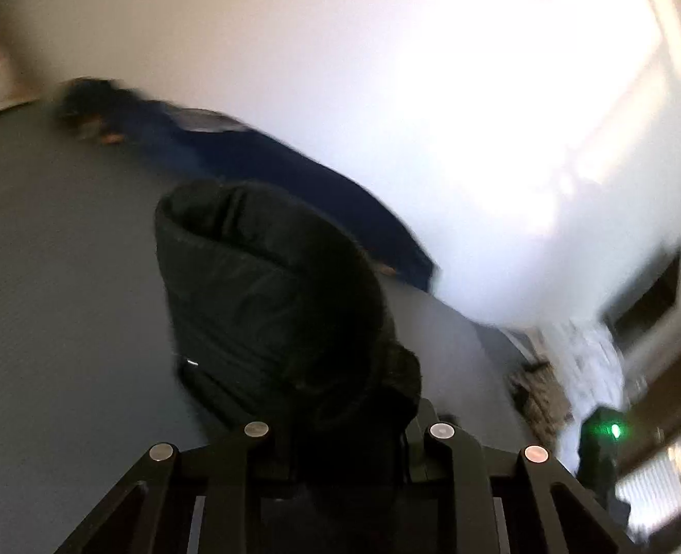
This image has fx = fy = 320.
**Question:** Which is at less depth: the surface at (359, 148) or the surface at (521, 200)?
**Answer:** The surface at (359, 148)

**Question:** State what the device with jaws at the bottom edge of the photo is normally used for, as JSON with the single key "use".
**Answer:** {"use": "gripping and picking up objects"}

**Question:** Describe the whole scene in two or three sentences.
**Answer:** A black gripper at the bottom of the view is around a bunched-up piece of black fabric, above a flat grey surface. Behind it, a long dark blue item lies along the edge of the surface next to a pale wall. On the right are a small glowing green light and some blurry white and brown items.

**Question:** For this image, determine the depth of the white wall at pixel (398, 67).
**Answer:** ~444 mm

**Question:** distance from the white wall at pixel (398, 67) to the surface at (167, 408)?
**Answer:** ~565 mm

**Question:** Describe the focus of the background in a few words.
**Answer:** Soft and blurry

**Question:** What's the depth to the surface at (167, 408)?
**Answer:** ~213 mm

